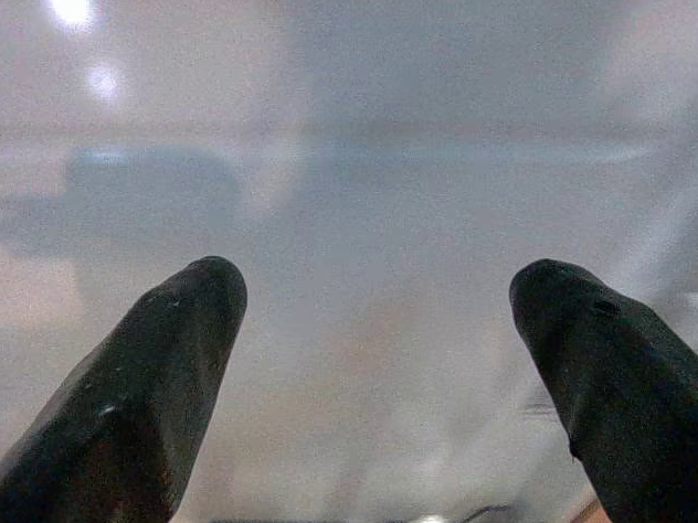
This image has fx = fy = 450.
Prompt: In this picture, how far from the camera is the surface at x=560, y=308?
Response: 3 in.

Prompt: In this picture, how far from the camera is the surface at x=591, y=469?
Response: 3 in.

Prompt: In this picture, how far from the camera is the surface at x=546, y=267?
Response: 4 in.

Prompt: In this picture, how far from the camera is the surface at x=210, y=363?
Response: 3 in.

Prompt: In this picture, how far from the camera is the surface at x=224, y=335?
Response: 4 in.

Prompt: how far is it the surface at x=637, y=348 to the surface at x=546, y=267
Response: 1 in.

